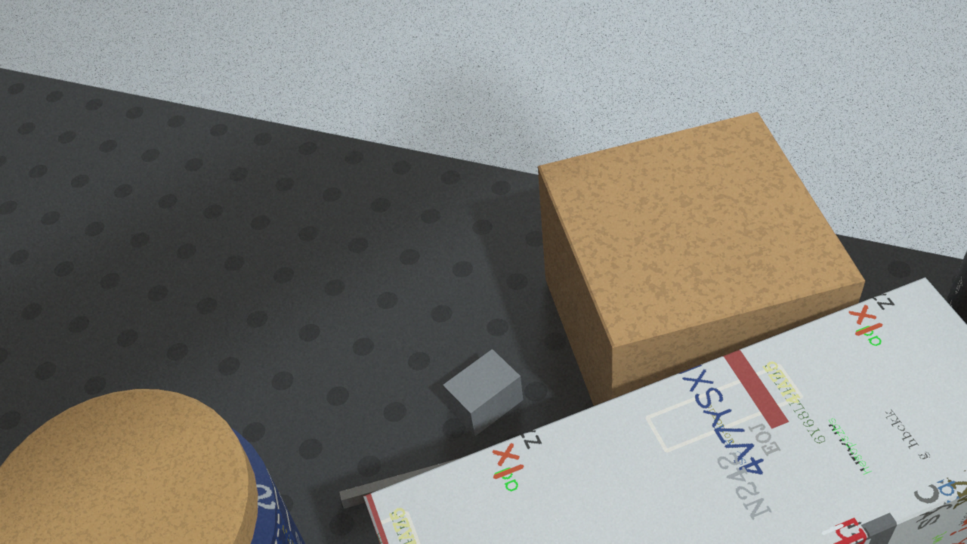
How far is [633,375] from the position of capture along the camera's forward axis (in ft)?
1.238

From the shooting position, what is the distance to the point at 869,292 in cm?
45.5

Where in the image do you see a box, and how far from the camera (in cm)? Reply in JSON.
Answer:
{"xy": [684, 252], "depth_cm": 38.3}

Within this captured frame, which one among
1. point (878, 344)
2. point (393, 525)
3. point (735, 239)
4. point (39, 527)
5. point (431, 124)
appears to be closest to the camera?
point (39, 527)

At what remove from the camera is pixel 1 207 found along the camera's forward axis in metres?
0.536

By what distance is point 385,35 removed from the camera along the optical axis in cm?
171.1

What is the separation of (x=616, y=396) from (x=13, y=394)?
0.265 meters

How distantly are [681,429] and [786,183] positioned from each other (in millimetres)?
117

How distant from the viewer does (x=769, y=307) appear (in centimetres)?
36.7

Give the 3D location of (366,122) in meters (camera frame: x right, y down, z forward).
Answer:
(-0.175, -0.224, 1.584)

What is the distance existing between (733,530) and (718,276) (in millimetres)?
98

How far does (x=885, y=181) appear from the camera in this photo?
141.8 cm

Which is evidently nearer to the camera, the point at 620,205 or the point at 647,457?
the point at 647,457

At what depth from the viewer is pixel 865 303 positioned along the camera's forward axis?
0.360 metres

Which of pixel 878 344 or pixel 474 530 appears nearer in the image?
pixel 474 530

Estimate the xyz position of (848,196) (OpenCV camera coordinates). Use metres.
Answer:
(0.486, -0.100, 1.407)

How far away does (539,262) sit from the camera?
1.581ft

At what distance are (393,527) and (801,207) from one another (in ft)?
0.625
